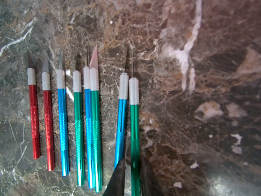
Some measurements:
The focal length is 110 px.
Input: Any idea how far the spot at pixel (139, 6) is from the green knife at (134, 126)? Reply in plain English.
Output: That's roughly 9.7 centimeters.
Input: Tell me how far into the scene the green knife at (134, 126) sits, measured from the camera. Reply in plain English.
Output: The camera is 9.4 centimeters from the green knife at (134, 126).
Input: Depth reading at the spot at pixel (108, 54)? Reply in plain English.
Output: About 10.9 centimeters.
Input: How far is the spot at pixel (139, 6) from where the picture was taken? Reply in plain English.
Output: That's 9.7 centimeters.
